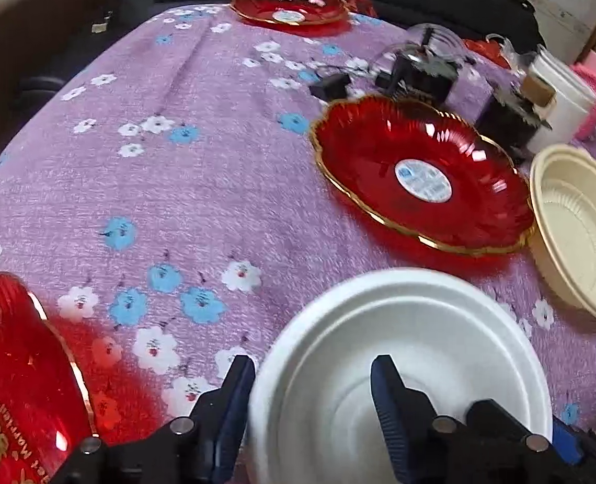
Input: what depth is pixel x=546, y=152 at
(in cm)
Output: That's 18.2 centimetres.
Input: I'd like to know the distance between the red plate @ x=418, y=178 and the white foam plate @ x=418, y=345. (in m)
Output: Close to 0.129 metres.
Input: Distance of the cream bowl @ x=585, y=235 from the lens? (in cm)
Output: About 19.7 centimetres.
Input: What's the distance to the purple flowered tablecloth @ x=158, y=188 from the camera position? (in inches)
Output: Roughly 7.6 inches from the viewpoint.
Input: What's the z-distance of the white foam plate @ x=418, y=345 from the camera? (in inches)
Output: Approximately 5.4 inches.
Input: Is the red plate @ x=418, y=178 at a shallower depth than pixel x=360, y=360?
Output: Nope
